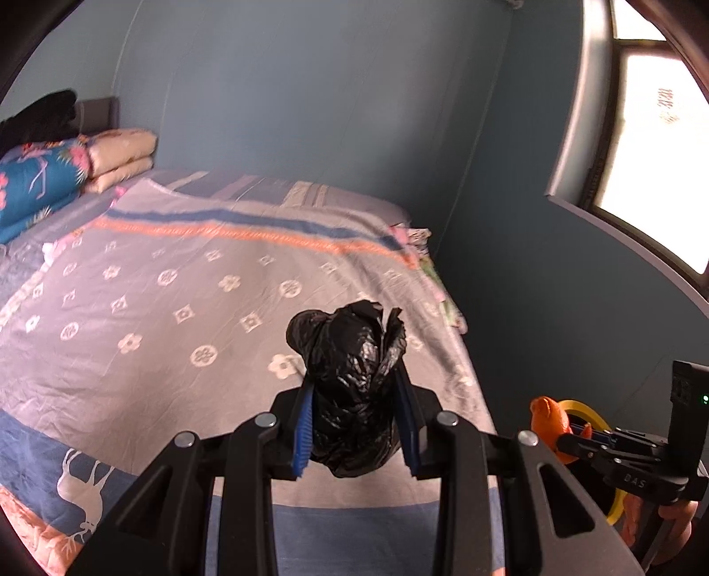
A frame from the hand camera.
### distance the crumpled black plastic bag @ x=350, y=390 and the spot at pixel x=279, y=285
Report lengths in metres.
Looks like 0.482 metres.

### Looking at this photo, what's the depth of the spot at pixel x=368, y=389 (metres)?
0.101 metres, roughly.

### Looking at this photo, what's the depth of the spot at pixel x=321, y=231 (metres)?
It's about 0.786 metres away.

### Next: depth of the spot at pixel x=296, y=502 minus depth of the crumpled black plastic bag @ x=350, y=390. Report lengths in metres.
The spot at pixel x=296, y=502 is 0.145 metres farther back.

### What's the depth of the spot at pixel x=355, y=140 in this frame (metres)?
It's 1.387 metres away.

